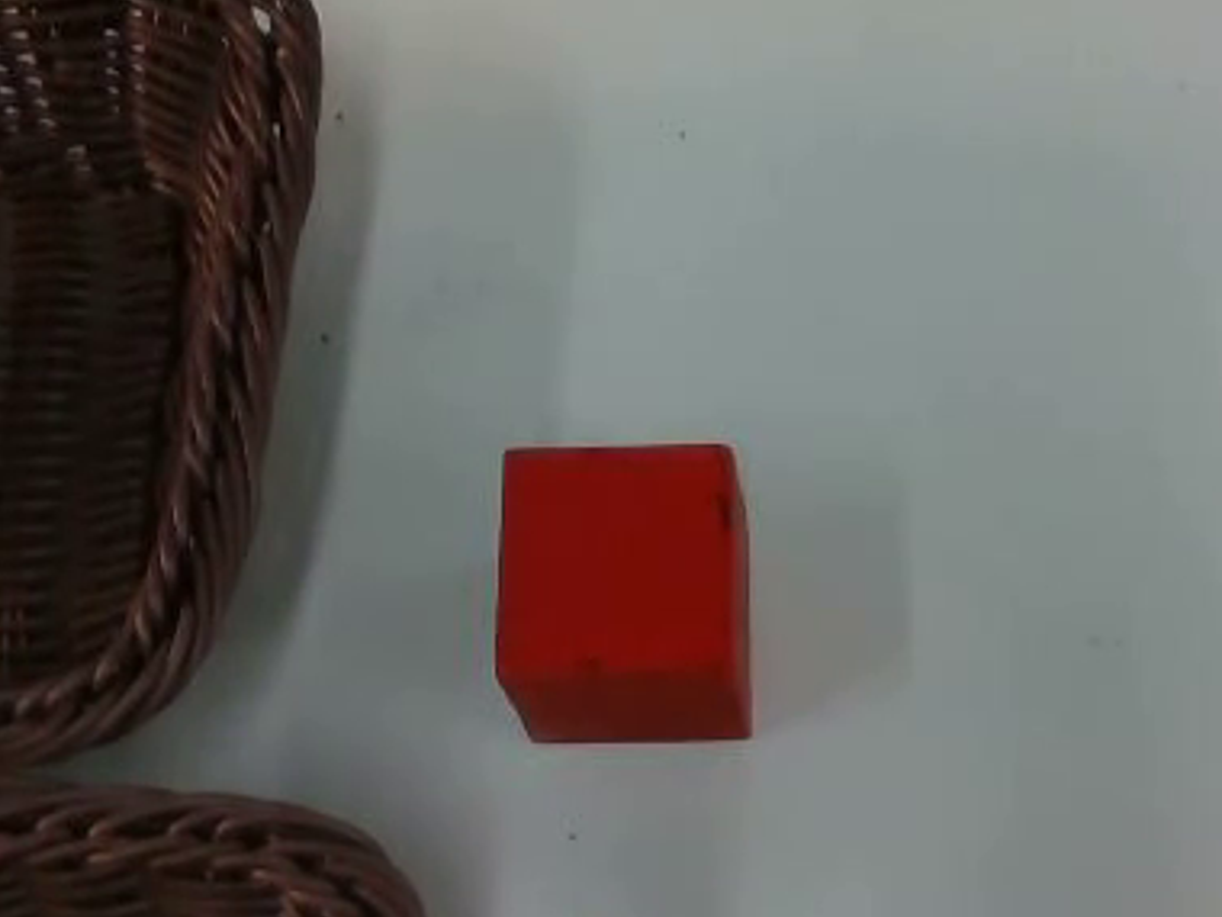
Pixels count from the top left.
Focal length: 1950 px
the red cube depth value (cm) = 39
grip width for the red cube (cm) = 5
